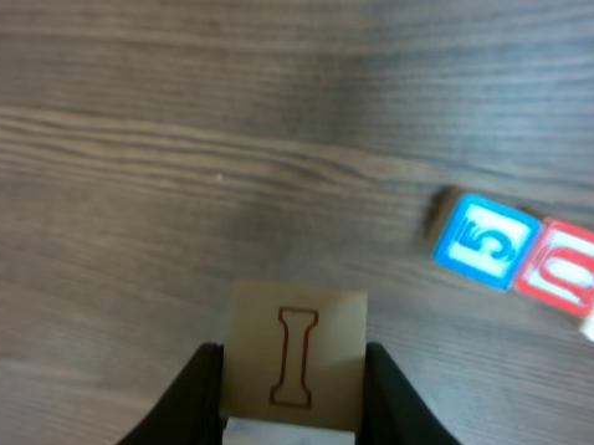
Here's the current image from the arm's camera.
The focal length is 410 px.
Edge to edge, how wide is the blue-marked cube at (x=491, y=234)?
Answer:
30 mm
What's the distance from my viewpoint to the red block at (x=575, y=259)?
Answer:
145 mm
